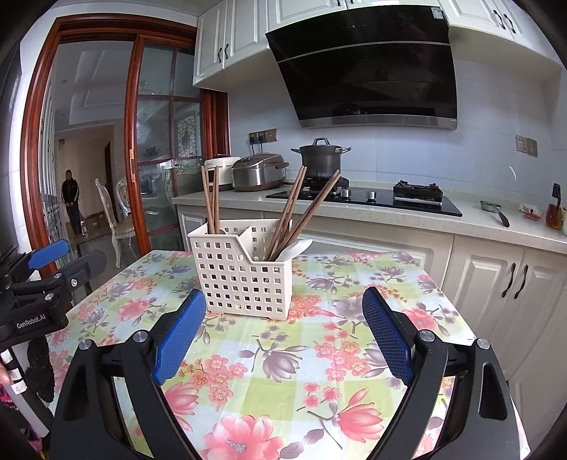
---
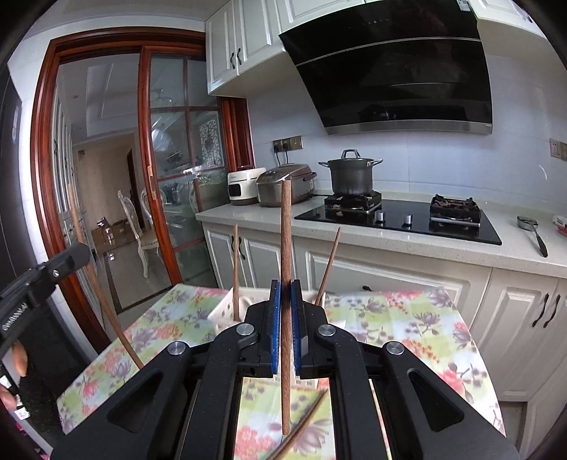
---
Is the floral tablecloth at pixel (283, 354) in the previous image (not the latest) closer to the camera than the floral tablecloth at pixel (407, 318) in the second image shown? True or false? true
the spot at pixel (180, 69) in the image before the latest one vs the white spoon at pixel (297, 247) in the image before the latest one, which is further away the spot at pixel (180, 69) in the image before the latest one
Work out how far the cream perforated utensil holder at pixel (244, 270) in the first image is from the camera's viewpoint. 31.5 cm
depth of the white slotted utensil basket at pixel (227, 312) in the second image 31.1 cm
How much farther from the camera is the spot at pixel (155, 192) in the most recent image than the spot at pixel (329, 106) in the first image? 18.7 cm
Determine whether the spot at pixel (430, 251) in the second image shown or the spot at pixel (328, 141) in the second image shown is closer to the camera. the spot at pixel (430, 251) in the second image shown
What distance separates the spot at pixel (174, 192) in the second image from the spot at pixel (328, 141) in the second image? 108.1 cm
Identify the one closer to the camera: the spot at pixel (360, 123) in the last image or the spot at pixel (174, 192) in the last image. the spot at pixel (360, 123) in the last image
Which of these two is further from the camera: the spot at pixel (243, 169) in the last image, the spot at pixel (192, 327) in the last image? the spot at pixel (243, 169) in the last image
